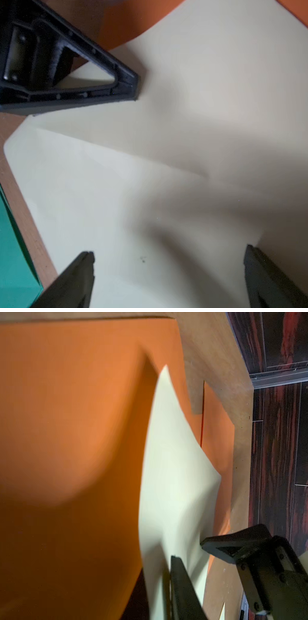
### how far should the hand go to the side and up or down to be in front of the cream paper seen at [216, 92]
Give it in centimeters. Use a full sentence.
For the TCP to aim directly at the cream paper seen at [216, 92], the required in-plane correction is 3.0 cm to the right and 6.1 cm up.

### In the direction the gripper is pointing, how far off is the cream paper seen at [216, 92] (centimeters)? Use a full sentence.
Only counting the approach direction, the cream paper seen at [216, 92] is forward of the fingertip plane by 6.0 cm.

